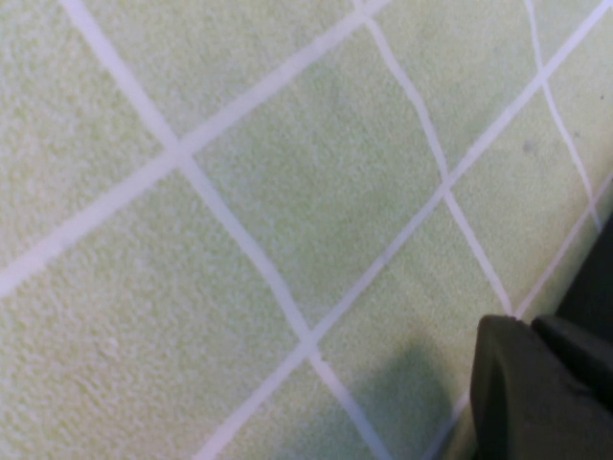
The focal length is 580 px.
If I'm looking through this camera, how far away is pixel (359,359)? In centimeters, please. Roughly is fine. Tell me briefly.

The estimated depth of pixel (359,359) from the camera is 11 centimeters.

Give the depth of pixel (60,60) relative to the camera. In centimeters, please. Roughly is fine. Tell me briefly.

The distance from the camera to pixel (60,60) is 8 centimeters.

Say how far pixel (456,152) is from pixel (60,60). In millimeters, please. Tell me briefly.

A straight line from pixel (456,152) to pixel (60,60) would be 81 millimeters long.

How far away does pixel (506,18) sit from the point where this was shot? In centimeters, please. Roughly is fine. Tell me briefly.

From where the picture was taken, pixel (506,18) is about 13 centimeters away.

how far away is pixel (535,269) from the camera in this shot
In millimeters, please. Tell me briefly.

From the viewpoint of this photo, pixel (535,269) is 143 millimeters away.

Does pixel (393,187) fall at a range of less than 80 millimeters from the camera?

no

